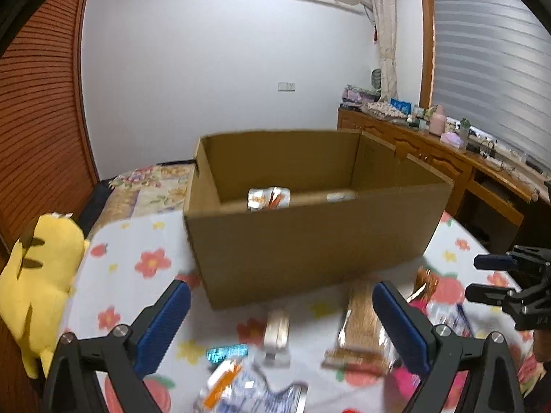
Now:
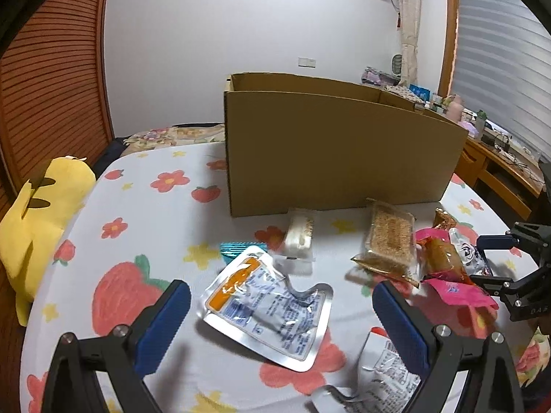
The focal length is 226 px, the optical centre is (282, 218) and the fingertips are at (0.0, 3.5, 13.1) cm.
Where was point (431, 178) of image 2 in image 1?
[413, 234]
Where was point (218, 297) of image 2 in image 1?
[210, 399]
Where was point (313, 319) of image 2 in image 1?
[290, 411]
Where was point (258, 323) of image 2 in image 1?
out of view
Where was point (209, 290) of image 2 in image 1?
[202, 393]
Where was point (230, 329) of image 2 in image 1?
out of view
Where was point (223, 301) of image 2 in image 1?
[214, 401]
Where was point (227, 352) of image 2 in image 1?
out of view
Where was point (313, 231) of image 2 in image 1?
[290, 325]
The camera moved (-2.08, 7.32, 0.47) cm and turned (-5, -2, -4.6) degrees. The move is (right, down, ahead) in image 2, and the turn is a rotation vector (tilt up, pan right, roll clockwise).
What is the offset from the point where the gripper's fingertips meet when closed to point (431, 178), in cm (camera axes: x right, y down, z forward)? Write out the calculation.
Match in image 1: (413, 234)
Lens distortion: too large to triangulate
Depth by eye ≈ 24.5 cm
Right of the camera ≈ 19.5 cm
Down from the camera ≈ -5.3 cm
Offset = (right, down, depth) − fingertips = (19.5, -5.3, 24.5) − (0.0, 3.5, 13.1) = (19.5, -8.8, 11.4) cm
If I closed now, would that point be between the fingertips? no
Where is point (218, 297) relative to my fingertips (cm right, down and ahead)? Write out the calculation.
Match in image 1: (210, 399)
Lens distortion: too large to triangulate
Depth by eye ≈ 13.4 cm
Right of the camera ≈ -4.1 cm
Down from the camera ≈ 5.0 cm
Offset = (right, down, depth) − fingertips = (-4.1, 5.0, 13.4) − (0.0, 3.5, 13.1) = (-4.1, 1.5, 0.3) cm
If I closed now, would that point be between the fingertips? maybe
